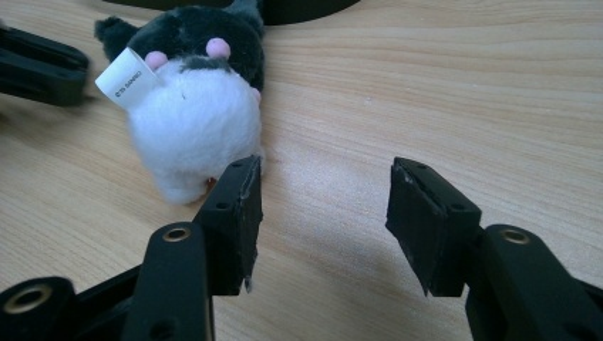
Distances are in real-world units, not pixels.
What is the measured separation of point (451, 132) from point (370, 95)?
0.045 metres

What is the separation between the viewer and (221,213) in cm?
7.2

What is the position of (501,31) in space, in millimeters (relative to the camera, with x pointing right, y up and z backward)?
(114, 79, -175)

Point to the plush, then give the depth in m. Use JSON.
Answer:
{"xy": [192, 121], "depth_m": 0.110}

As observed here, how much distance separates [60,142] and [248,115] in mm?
137

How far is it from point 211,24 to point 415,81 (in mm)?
107

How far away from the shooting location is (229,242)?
73 mm

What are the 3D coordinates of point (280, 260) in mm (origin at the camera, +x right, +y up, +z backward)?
(-8, -37, -125)

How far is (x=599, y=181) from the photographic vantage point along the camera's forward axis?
0.401ft

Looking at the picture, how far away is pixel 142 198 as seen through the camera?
15.1 cm

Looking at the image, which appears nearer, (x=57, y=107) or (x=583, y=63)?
(x=583, y=63)

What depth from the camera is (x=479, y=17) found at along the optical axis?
18.4cm

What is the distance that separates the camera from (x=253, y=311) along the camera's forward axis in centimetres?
11.6

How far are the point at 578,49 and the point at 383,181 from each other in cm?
12.9

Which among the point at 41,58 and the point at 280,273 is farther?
the point at 41,58

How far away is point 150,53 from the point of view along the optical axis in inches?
5.20

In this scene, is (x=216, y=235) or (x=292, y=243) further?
(x=292, y=243)

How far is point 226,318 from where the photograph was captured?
11.6cm
